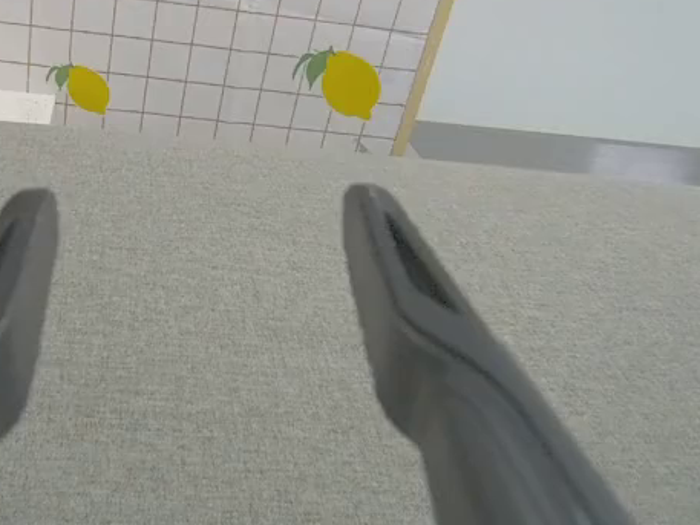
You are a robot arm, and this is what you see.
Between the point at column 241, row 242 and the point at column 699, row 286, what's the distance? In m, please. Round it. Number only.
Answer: 0.24
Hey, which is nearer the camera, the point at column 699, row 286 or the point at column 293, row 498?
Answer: point at column 293, row 498
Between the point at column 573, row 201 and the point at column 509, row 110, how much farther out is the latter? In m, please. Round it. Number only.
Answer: 0.81
